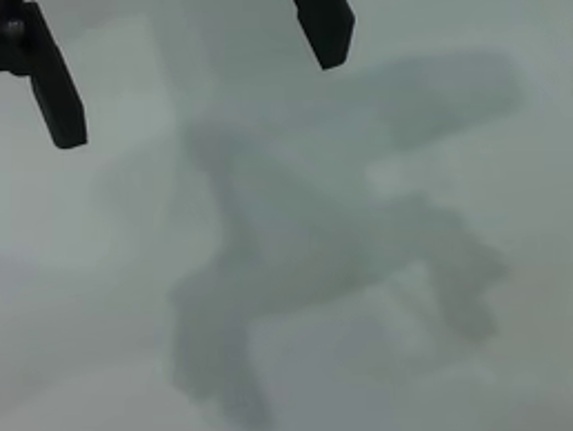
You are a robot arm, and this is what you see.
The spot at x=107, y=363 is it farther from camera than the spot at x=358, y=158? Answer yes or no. no
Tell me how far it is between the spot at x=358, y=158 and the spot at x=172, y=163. 71 millimetres
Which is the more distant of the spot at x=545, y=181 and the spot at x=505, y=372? the spot at x=545, y=181
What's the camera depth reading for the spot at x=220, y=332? 430 millimetres
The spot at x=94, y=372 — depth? 424 millimetres
